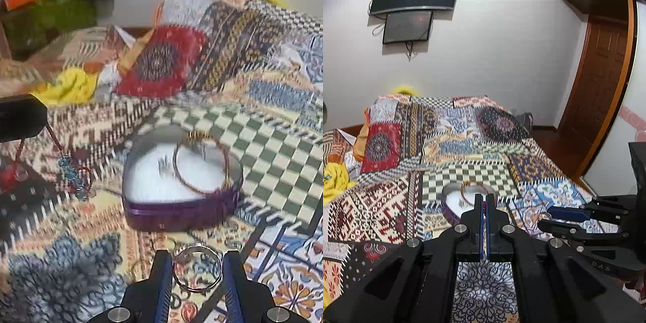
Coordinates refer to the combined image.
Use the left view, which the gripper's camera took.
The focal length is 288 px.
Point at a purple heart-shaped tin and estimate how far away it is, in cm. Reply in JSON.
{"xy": [183, 208], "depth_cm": 21.3}
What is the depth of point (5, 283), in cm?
19.7
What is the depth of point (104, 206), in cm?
25.3
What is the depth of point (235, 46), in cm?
56.0
